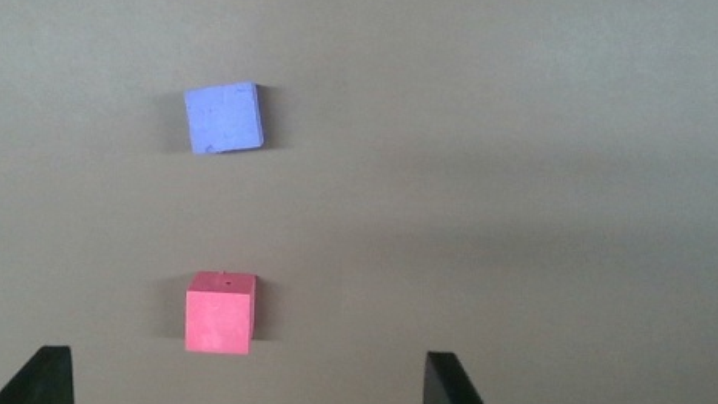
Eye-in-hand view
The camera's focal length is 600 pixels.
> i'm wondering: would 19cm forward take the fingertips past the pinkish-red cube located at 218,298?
no
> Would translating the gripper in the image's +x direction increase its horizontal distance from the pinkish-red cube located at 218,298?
yes
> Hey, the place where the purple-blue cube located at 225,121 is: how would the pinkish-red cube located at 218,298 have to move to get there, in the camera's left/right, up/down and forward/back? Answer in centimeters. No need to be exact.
right: 1cm; up: 16cm; back: 2cm
